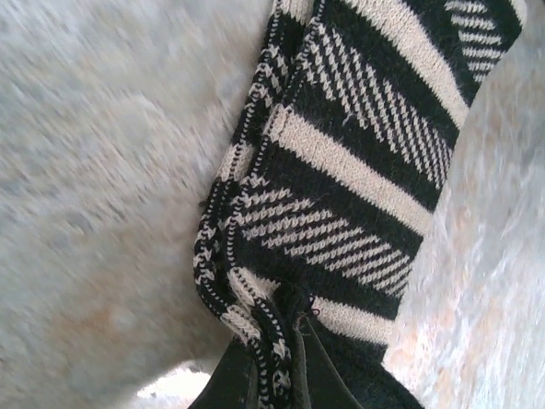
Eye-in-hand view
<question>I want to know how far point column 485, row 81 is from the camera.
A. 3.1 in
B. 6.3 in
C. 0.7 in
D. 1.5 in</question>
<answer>B. 6.3 in</answer>
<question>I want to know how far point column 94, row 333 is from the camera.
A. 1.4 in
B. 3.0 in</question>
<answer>B. 3.0 in</answer>
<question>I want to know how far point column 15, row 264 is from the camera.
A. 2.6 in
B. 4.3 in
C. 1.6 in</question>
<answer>A. 2.6 in</answer>
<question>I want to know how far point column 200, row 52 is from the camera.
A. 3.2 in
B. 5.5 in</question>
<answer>A. 3.2 in</answer>
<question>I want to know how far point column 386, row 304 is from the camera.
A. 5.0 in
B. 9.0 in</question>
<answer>A. 5.0 in</answer>
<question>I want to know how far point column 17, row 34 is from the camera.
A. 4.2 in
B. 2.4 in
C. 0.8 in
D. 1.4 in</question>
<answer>B. 2.4 in</answer>
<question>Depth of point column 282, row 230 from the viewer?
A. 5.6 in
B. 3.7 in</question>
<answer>B. 3.7 in</answer>
